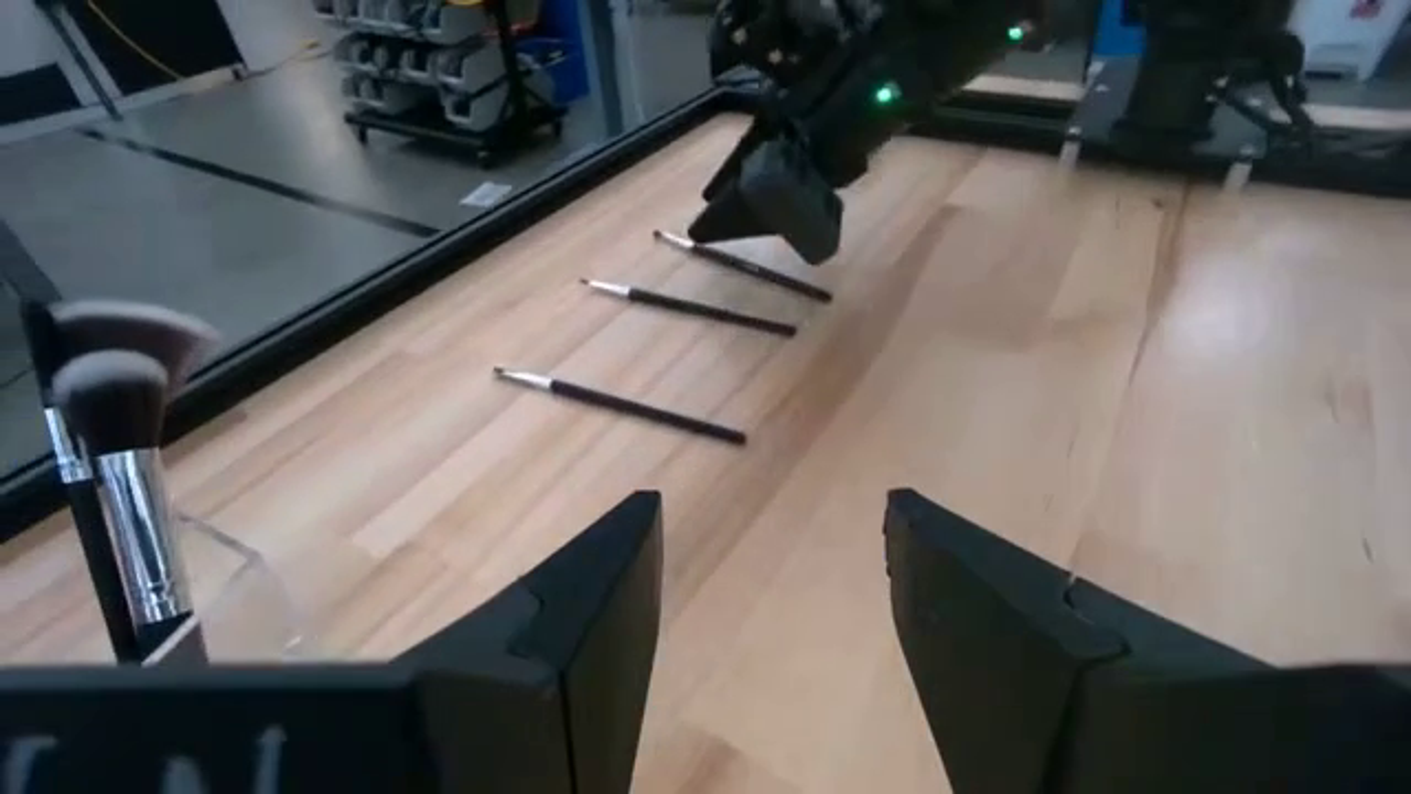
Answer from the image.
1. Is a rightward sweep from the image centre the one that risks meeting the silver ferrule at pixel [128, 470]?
no
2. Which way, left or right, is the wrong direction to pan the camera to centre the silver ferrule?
right
